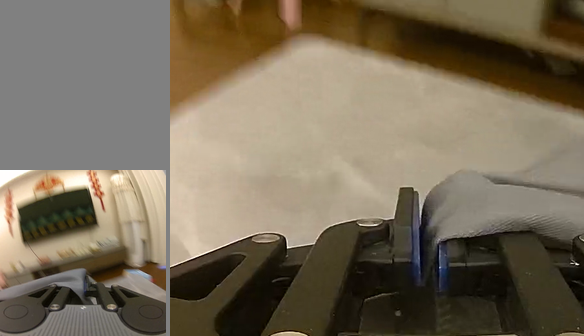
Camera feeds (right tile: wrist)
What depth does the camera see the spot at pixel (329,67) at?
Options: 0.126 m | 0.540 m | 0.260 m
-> 0.540 m
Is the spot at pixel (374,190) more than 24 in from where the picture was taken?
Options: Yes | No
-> No
